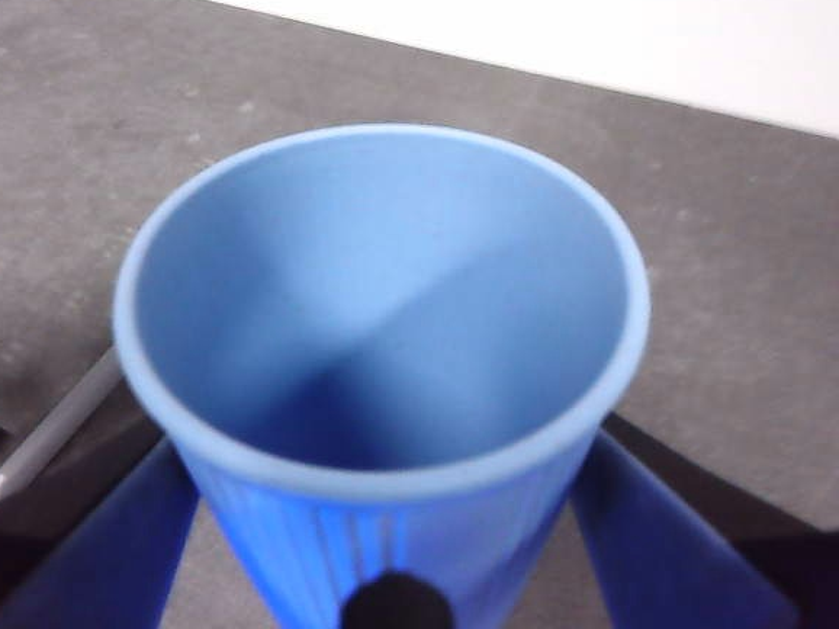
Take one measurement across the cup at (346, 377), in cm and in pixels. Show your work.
Actual size ≈ 5.9 cm
Opposite edges: (127, 377), (630, 377)
Size in pixels = 630 - 127 = 503 px
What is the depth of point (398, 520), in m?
0.068
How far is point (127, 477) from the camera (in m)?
0.092
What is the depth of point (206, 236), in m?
0.108
